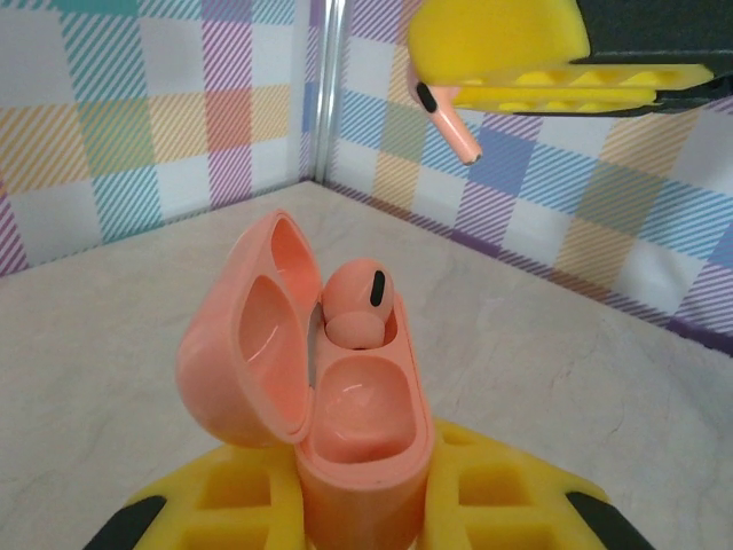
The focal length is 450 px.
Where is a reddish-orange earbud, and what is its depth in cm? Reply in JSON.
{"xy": [360, 291], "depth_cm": 8.9}
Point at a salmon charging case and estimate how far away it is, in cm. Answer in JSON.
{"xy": [243, 369], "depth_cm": 5.3}
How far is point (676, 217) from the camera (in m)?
0.59
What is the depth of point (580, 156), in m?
0.64
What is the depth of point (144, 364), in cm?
40.4
